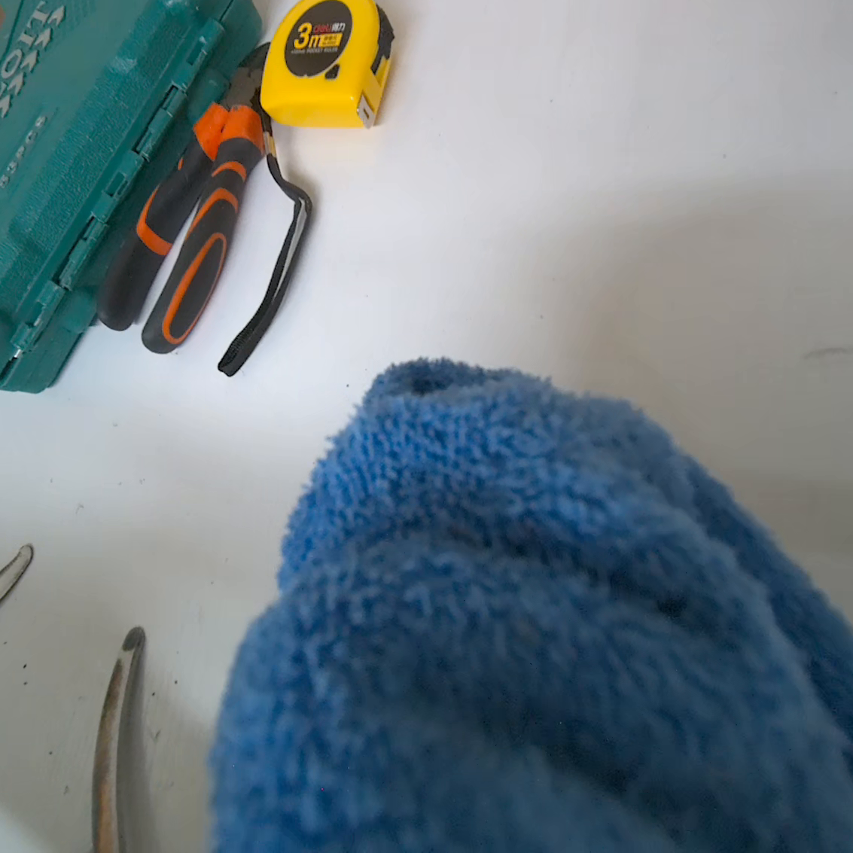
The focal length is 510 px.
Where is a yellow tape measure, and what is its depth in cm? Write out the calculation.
Location: (327, 67)
Edge pixels: (270, 46), (390, 67)
Apparent size = sqrt((390 - 270)^2 + (67 - 46)^2) = 122 px
Actual size: about 5.8 cm
Depth = focal length * actual size / apparent size = 510 * 5.8 / 122 = 24.2 cm
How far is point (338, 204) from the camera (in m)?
0.235
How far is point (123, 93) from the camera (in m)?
0.242
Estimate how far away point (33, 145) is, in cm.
25.1
